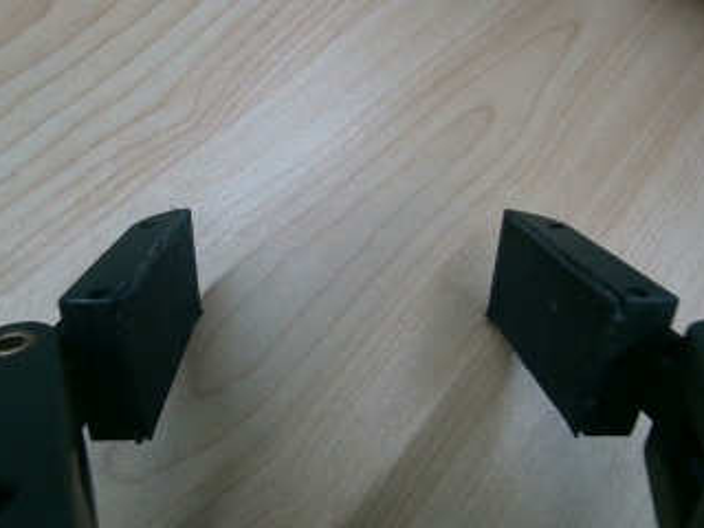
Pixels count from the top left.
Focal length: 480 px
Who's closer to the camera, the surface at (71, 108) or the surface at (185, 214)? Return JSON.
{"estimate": "surface at (185, 214)"}
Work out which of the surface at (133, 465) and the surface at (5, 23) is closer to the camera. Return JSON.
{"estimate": "surface at (133, 465)"}
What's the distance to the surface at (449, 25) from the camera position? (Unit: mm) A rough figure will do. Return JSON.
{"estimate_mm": 147}
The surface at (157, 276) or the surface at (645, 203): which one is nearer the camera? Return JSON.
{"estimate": "surface at (157, 276)"}
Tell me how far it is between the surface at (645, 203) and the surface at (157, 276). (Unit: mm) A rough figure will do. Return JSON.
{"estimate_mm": 117}
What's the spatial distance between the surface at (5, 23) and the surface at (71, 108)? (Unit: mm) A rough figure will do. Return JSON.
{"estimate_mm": 42}
